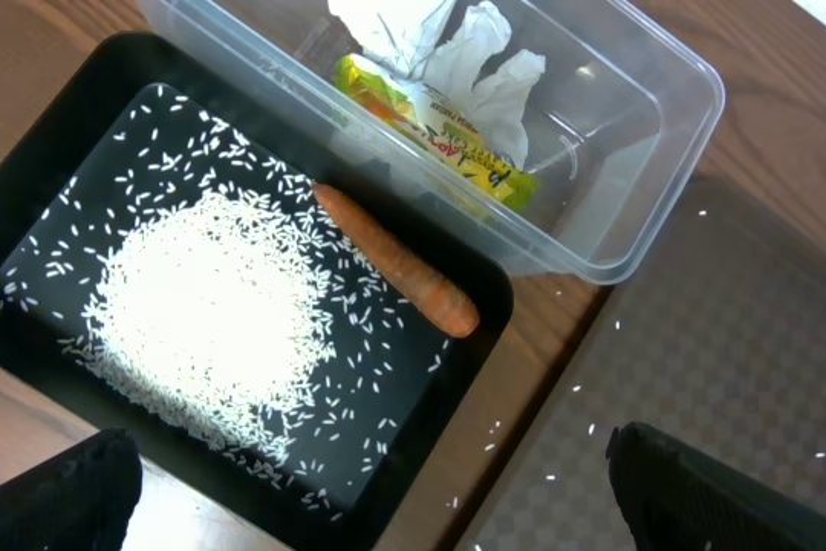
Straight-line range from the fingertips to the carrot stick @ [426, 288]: 7.9 in.
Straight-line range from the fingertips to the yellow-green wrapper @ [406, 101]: 8.6 in.
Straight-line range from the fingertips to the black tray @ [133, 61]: 11.2 in.
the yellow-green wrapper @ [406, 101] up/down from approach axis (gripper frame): Up: 1.5 in.
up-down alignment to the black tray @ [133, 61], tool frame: Up: 2.3 in.
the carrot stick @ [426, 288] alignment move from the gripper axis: Right: 1.3 in and down: 2.5 in.
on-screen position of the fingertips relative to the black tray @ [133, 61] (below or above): Below.
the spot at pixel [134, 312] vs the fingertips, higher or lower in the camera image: Higher.
